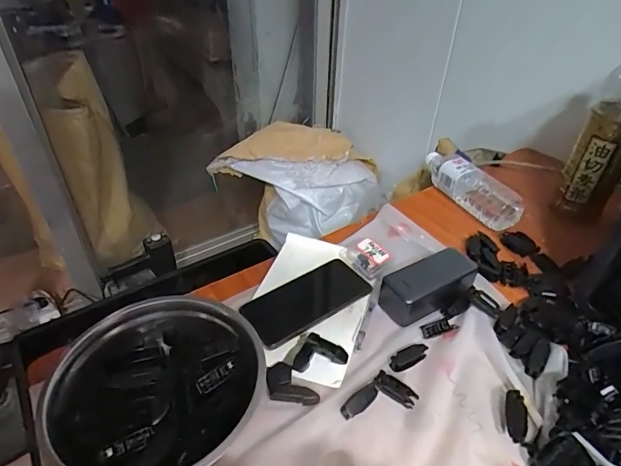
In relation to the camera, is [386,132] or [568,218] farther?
[386,132]

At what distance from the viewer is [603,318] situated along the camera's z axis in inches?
19.60

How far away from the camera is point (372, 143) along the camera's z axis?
4.860 ft

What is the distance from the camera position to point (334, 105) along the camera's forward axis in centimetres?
137.0

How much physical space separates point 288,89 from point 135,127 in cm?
91.6

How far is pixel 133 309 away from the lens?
465 millimetres

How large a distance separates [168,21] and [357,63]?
2.526ft

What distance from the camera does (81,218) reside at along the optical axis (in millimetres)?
1160

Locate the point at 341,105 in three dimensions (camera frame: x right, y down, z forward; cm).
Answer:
(10.4, -42.4, 138.7)

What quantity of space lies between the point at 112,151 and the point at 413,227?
89.2cm

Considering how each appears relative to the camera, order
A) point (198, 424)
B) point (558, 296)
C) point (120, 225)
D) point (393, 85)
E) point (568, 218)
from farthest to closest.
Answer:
point (393, 85), point (120, 225), point (568, 218), point (558, 296), point (198, 424)

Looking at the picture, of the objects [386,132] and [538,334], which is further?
[386,132]

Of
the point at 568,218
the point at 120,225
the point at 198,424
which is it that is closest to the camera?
the point at 198,424

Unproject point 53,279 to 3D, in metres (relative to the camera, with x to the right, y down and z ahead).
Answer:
(-0.848, 0.152, 1.376)

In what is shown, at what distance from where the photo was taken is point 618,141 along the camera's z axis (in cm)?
61.2

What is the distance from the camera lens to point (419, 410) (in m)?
0.441

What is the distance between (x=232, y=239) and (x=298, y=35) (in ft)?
2.223

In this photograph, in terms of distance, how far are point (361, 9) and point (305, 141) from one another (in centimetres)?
43.0

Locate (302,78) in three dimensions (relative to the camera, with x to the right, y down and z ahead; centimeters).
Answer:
(-2.6, -49.3, 133.3)

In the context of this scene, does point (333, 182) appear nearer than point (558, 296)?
No

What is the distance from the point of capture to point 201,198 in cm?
170.2

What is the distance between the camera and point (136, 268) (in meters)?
1.222

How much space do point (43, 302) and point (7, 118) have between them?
0.520 m
